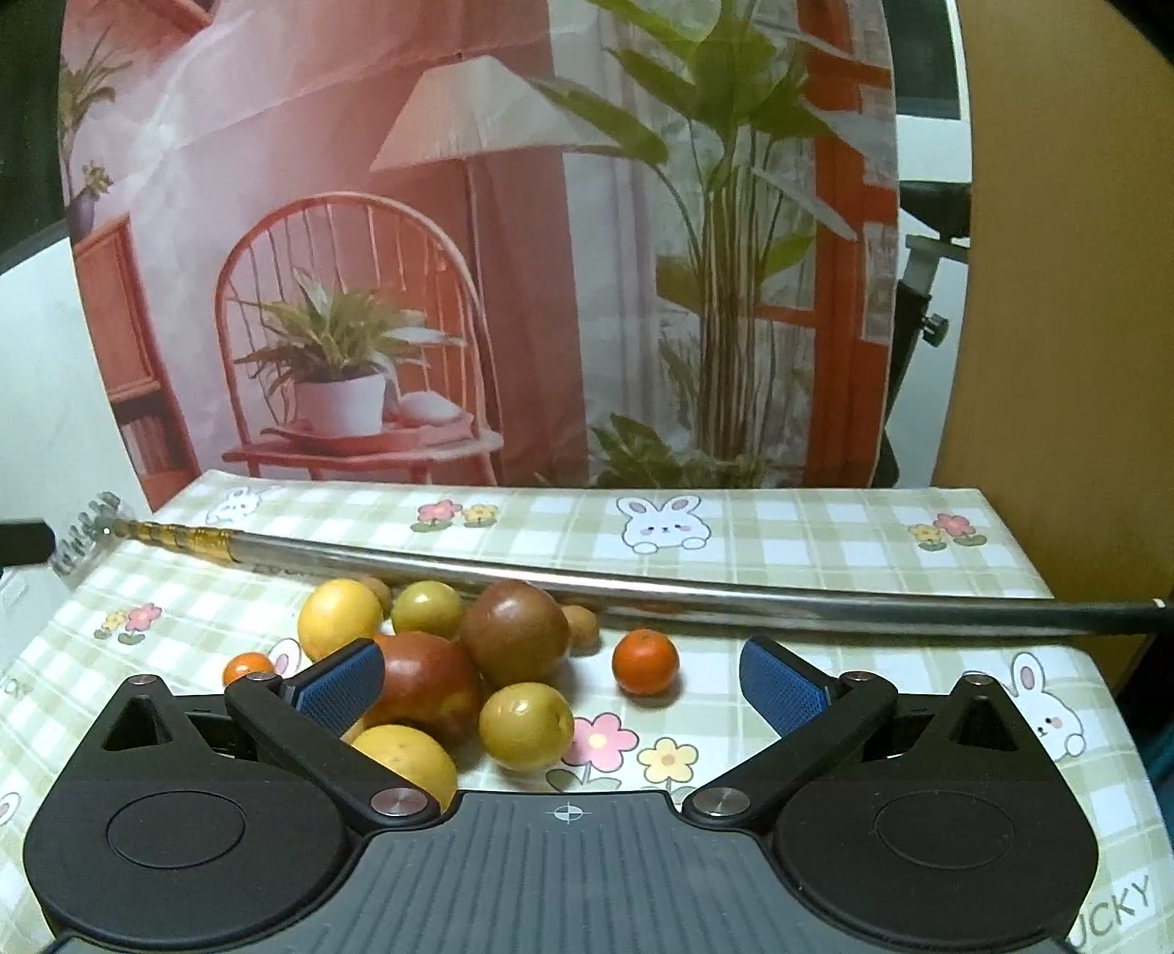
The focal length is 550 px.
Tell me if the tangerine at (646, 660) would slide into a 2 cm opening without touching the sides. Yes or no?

No.

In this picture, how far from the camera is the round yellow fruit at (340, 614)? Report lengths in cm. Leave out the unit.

34.8

